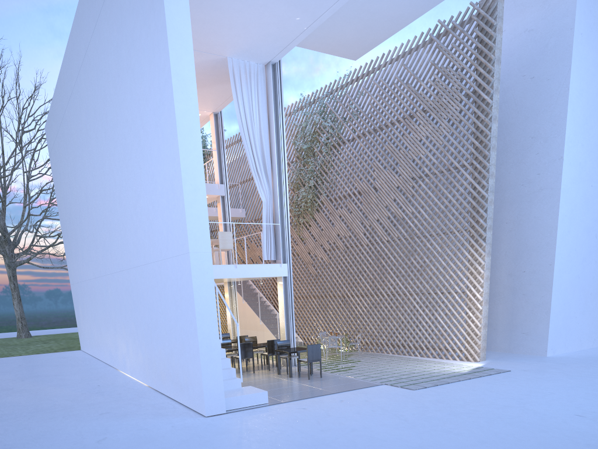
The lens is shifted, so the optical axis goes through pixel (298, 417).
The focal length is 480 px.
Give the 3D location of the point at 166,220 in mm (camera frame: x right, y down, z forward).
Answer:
(-1176, -1744, 4254)

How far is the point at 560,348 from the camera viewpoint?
676cm

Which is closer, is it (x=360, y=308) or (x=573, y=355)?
(x=573, y=355)

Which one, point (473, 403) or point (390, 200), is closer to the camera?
point (473, 403)

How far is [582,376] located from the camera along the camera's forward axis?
5.19m

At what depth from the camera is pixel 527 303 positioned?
6729 mm

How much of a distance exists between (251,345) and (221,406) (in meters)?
2.16

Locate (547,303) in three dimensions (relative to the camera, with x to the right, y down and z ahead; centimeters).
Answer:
(336, -154, 649)

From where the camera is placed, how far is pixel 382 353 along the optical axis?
7741 millimetres

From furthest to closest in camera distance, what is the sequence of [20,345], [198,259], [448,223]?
[20,345] → [448,223] → [198,259]

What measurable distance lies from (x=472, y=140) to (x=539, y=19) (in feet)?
5.77

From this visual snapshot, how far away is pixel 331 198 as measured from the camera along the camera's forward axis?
7.92 meters

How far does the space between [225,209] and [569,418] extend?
6206 mm

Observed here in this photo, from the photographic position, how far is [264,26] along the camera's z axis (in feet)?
16.5

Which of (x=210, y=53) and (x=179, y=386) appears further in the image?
(x=210, y=53)

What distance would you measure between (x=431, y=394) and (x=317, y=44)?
465cm

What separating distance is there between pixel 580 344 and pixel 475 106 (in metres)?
3.53

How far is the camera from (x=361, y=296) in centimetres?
785

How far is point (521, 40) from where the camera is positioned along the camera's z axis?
617cm

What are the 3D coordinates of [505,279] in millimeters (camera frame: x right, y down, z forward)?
(2988, -2006, 6956)

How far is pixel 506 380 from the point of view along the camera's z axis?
5207 mm

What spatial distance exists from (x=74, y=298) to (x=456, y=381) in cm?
829

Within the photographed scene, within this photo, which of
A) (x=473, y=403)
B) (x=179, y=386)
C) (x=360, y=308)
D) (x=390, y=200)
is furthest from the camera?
(x=360, y=308)
